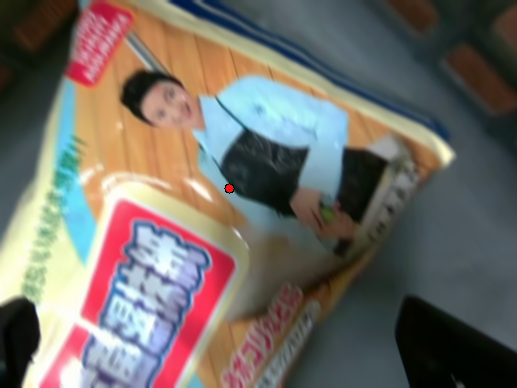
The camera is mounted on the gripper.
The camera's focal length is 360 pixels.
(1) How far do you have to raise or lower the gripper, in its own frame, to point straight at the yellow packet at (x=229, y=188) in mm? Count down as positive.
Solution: -16
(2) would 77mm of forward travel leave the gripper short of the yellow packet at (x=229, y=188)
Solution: No
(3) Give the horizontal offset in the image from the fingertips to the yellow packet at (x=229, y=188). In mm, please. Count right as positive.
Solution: 5
